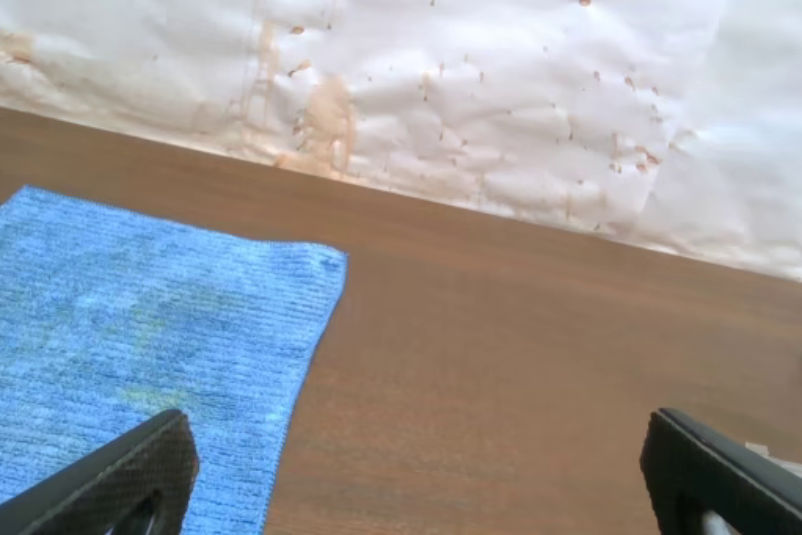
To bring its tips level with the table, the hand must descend 17 cm.
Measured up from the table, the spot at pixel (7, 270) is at 0 cm.
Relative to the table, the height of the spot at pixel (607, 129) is 13 cm.
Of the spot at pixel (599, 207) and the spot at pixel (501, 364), the spot at pixel (501, 364) is lower.
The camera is 25 cm above the table.
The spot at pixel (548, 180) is 6 cm above the table.
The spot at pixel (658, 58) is 21 cm above the table.
